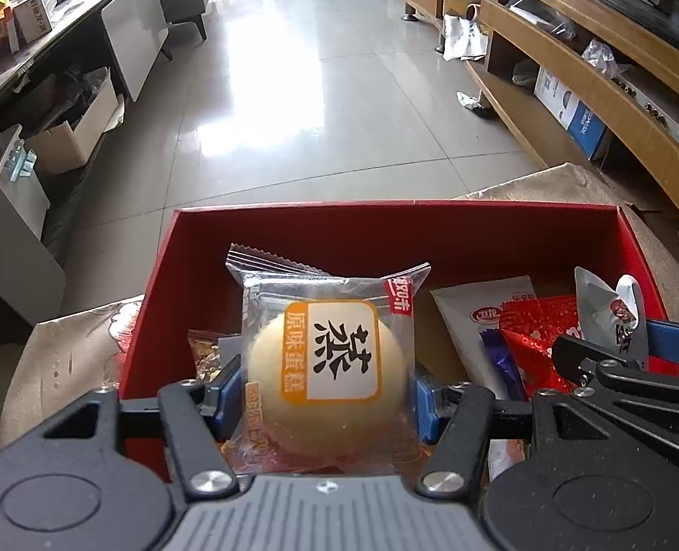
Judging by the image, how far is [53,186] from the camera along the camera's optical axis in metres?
0.580

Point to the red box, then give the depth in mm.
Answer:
[398,223], 215 mm

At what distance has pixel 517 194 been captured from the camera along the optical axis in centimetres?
29.9

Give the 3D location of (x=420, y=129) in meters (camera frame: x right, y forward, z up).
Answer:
(0.180, 0.816, 0.320)

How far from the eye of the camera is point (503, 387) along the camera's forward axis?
0.185 meters

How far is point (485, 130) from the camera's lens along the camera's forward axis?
0.810 m

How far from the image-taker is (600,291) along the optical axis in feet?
0.480

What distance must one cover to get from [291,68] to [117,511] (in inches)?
46.96

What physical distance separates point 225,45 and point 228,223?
1.323 m

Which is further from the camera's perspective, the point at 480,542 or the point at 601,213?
the point at 601,213

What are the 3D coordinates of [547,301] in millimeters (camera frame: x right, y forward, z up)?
(110, 189, -14)

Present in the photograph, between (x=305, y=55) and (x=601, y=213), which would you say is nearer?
(x=601, y=213)

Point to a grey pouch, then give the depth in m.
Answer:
(608, 310), 0.143 m

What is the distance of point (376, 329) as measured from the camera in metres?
0.120

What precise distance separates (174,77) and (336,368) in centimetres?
129.2

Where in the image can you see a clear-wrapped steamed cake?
(330, 361)

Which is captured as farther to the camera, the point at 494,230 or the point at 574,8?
the point at 574,8

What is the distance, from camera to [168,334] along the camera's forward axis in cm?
19.1

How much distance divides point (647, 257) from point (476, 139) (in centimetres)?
60.3

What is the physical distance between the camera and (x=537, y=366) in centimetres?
16.4
